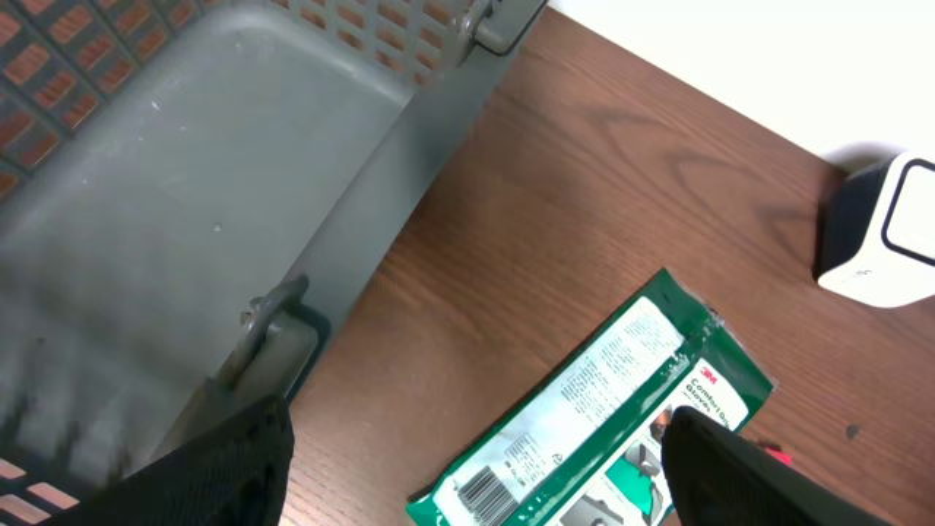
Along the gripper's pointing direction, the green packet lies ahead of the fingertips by 7.2 in.
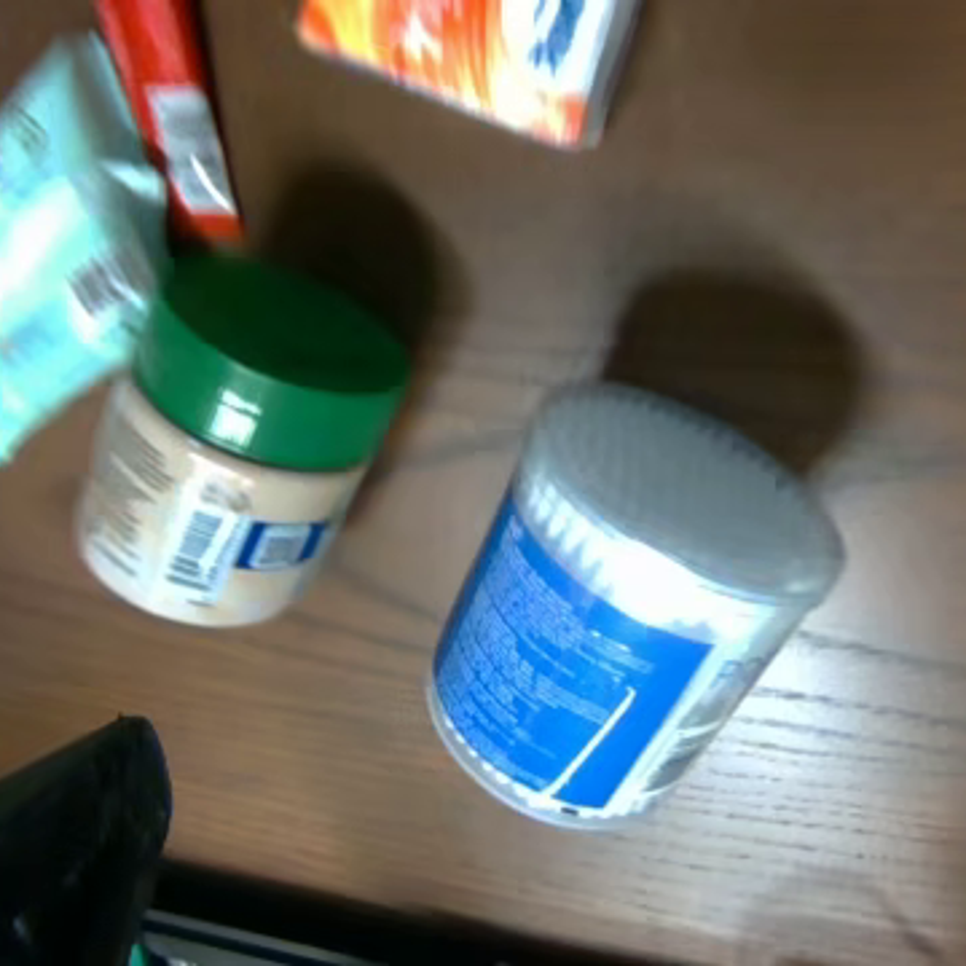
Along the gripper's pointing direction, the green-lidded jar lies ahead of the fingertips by 4.7 in.
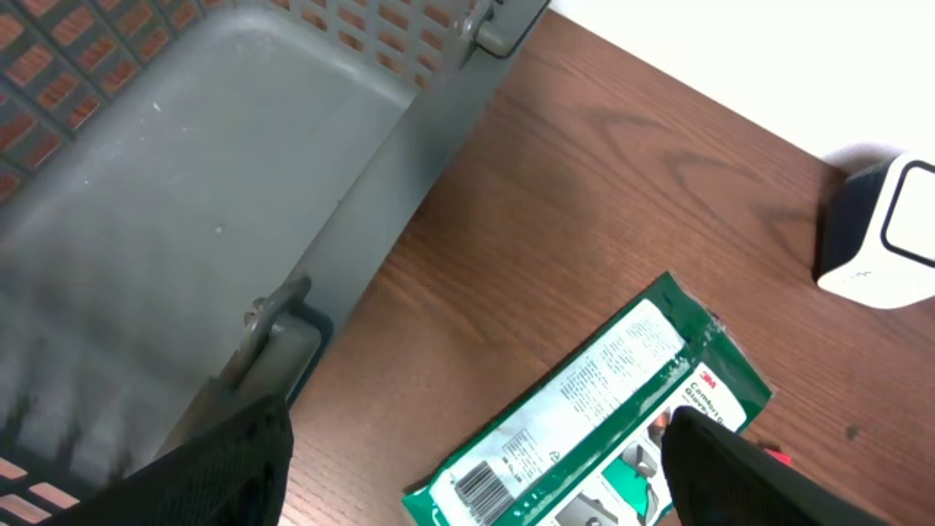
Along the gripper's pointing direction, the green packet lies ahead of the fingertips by 7.1 in.
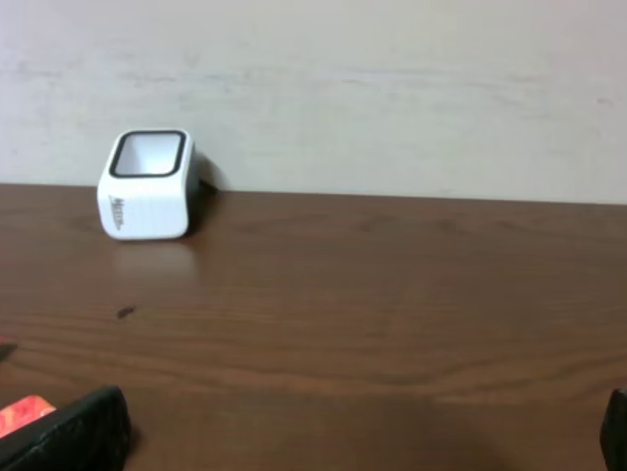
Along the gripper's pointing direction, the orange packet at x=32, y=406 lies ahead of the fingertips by 5.3 in.
